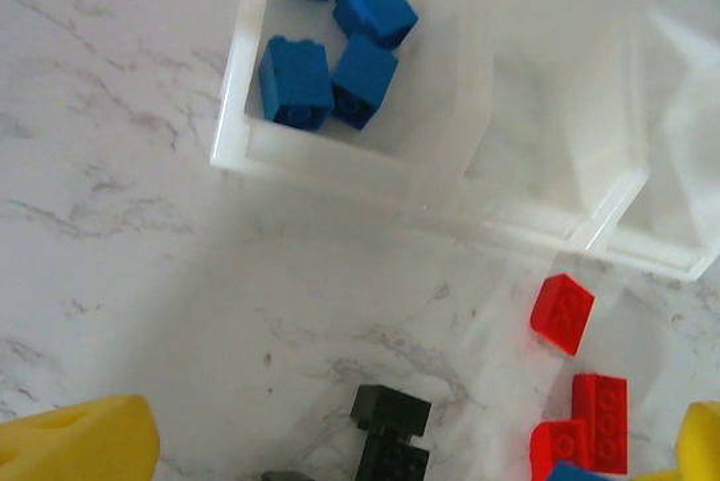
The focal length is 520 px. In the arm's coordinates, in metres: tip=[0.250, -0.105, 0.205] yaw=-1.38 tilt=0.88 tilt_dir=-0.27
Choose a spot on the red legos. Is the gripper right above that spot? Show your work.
Red legos: at (598, 418)
Where the gripper would land: (234, 402)
Gap right in the picture: about 0.232 m
Gap up in the picture: about -0.008 m
Picture right, in the arm's axes = (cos(yaw), sin(yaw)) = (cos(-1.38), sin(-1.38)) = (0.190, -0.982)
Picture up, in the arm's axes = (-sin(yaw), cos(yaw)) = (0.982, 0.190)
Move = gap right * picture right + gap up * picture up = 0.232 * (0.190, -0.982) + (-0.008) * (0.982, 0.190) = (0.036, -0.229) m
Target = tip + move = (0.250, -0.105) + (0.036, -0.229) = (0.286, -0.334) m
Distance to move = sqrt(0.036^2 + (-0.229)^2) = 0.232 m
Lined up (within 0.02 m)? 0.232 >= 0.02, so no
